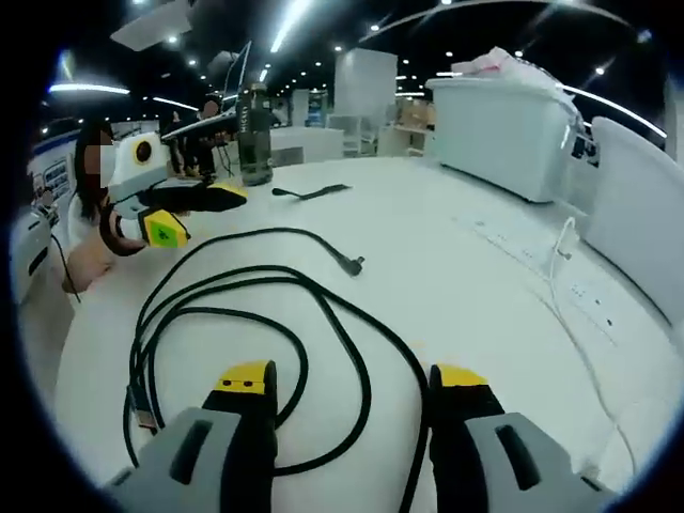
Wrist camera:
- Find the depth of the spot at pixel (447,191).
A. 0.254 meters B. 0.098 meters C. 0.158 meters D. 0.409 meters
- D.
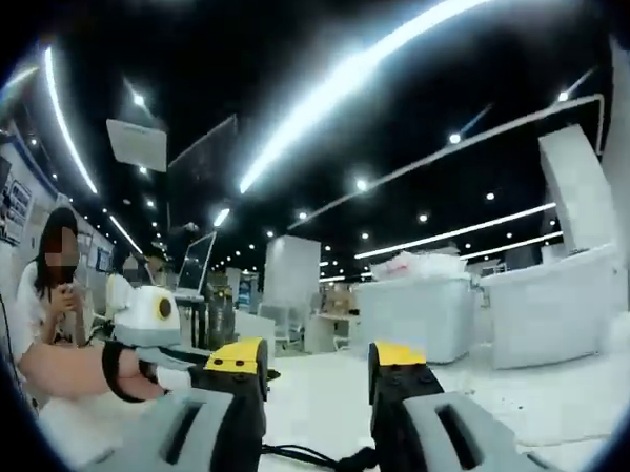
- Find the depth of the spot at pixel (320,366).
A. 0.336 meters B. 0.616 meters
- B.
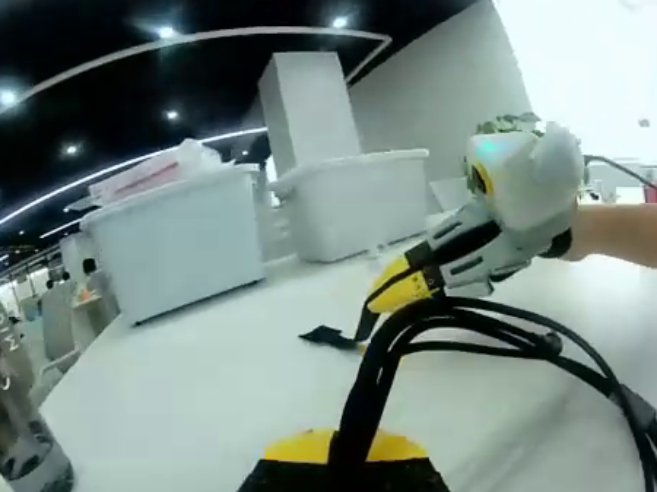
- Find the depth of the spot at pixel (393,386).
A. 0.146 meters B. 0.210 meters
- B.
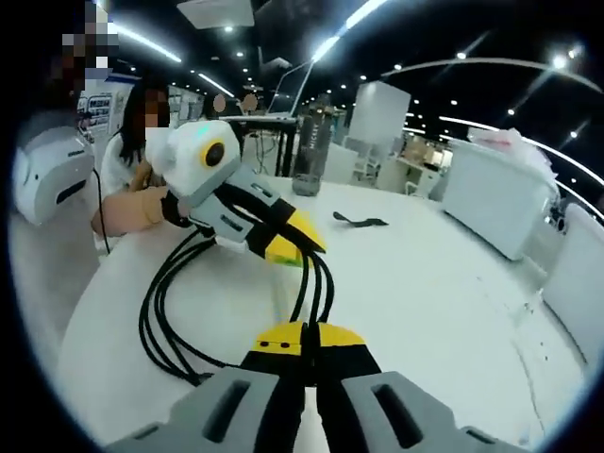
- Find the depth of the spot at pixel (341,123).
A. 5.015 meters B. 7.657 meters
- A.
